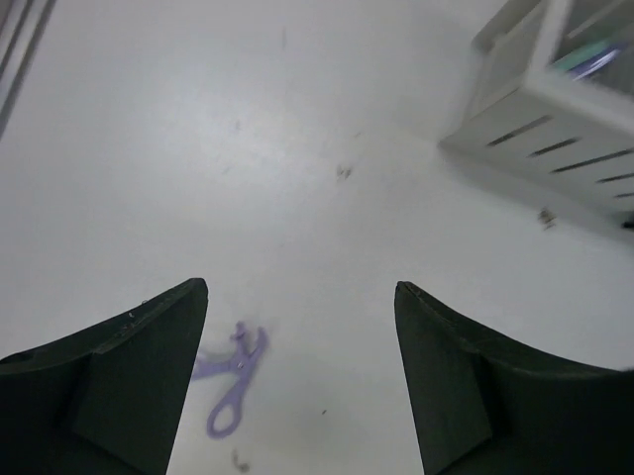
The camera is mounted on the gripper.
(1) What's the depth of the spot at pixel 118,94 in this frame in centimetres?
Solution: The z-distance from the camera to the spot at pixel 118,94 is 33.3 cm.
(2) I want the depth gap: how far behind the spot at pixel 458,451 is the spot at pixel 343,197 in centimetres?
Solution: The range offset of the spot at pixel 343,197 beyond the spot at pixel 458,451 is 26.6 cm.
(3) How far does the spot at pixel 61,104 lie from the point of view of this shot in centimetres?
Solution: The spot at pixel 61,104 is at a depth of 32.8 cm.
(4) What's the distance from my viewpoint to the spot at pixel 469,147 in centimetres?
Solution: The spot at pixel 469,147 is at a depth of 33.9 cm.
